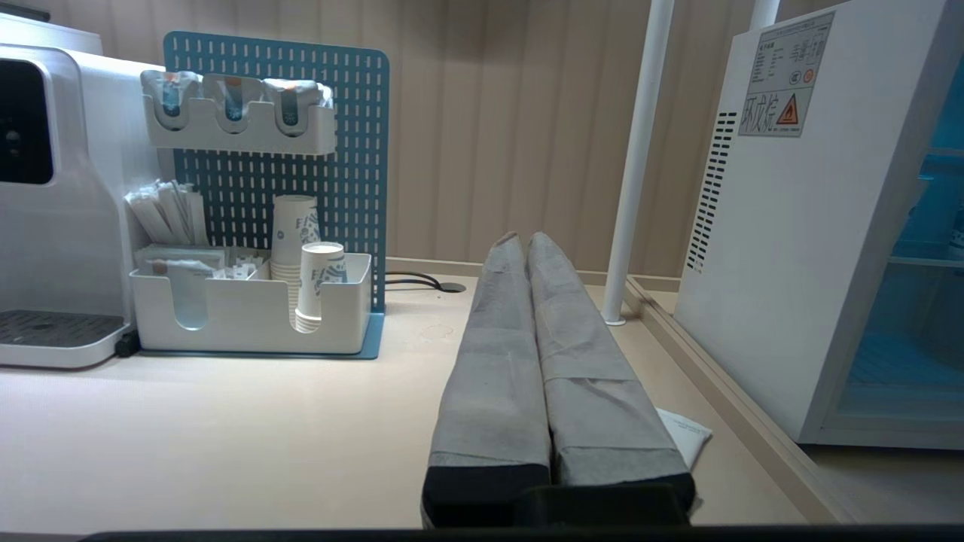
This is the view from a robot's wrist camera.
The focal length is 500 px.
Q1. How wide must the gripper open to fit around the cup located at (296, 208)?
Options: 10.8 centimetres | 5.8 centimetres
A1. 5.8 centimetres

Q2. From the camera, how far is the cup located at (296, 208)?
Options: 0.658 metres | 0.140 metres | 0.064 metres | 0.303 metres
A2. 0.658 metres

